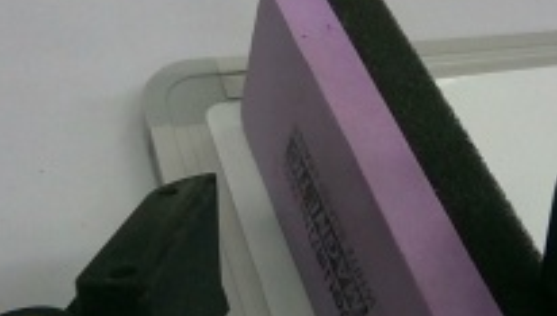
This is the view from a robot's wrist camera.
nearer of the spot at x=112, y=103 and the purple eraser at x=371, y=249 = The purple eraser at x=371, y=249.
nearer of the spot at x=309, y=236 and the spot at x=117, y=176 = The spot at x=309, y=236.
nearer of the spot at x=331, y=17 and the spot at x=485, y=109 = The spot at x=331, y=17.
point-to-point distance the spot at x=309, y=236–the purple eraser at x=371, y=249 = 3.0 centimetres.
